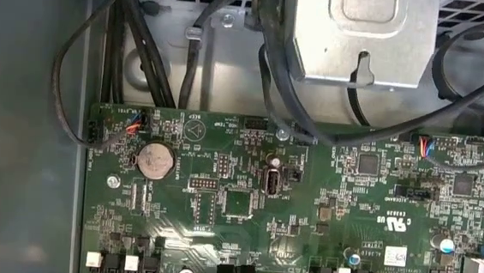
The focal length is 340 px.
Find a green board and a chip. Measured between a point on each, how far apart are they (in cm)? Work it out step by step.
Green board: pixel (338, 205), depth ≈ 19.8 cm
Chip: pixel (463, 188), depth ≈ 19.8 cm
Difference in the image plane ≈ 7.5 cm
Depth difference = 19.8 - 19.8 = 0.0 cm
Straight-line distance = sqrt(difference in the image plane^2 + depth difference^2) = sqrt(7.5^2 + 0.0^2) = 7.5 cm
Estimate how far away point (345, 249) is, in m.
0.199
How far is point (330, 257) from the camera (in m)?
0.199
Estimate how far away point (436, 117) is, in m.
0.183
